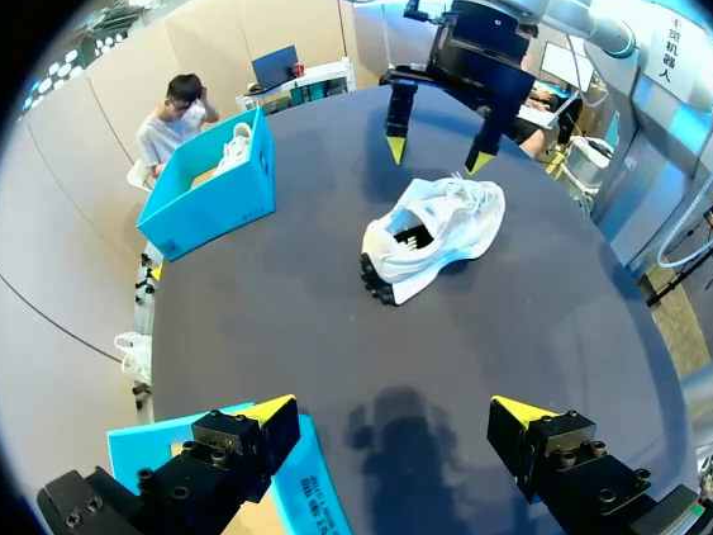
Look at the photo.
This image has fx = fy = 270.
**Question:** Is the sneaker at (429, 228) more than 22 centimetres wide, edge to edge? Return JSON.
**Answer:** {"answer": false}

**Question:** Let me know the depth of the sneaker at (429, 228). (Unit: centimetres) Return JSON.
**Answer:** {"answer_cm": 34.0}

